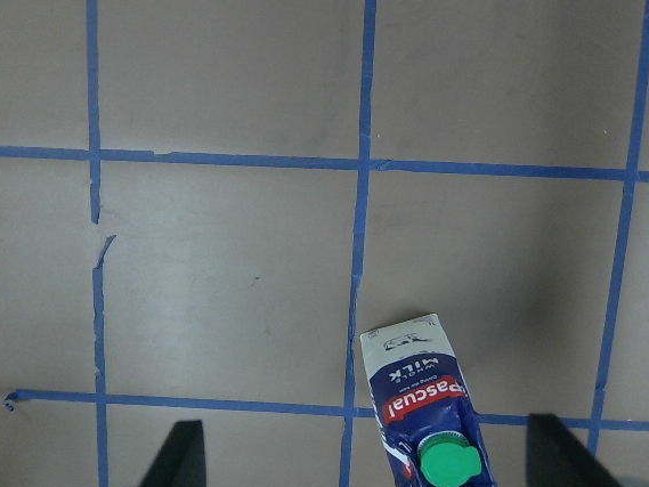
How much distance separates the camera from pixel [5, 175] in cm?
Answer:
48.4 cm
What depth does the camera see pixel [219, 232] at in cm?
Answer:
48.8 cm
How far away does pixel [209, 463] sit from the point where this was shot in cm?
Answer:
53.1 cm
